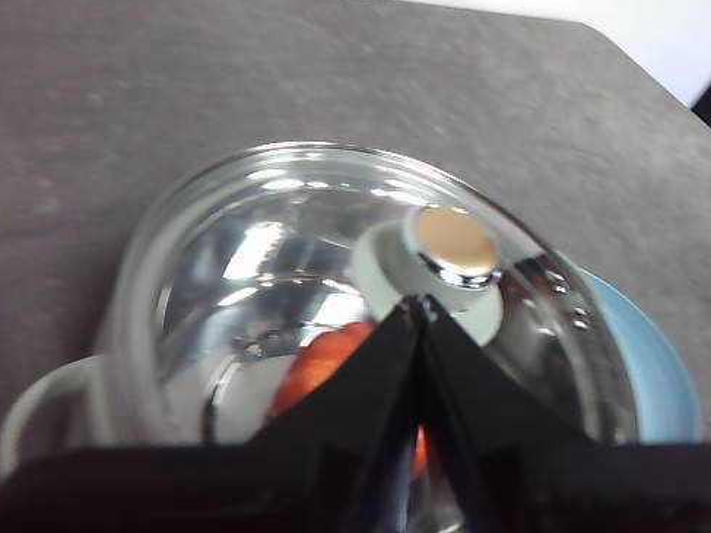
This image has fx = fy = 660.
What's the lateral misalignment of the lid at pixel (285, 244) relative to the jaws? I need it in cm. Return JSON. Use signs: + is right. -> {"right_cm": -7.4}
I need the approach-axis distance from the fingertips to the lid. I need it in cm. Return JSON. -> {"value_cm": 22.0}
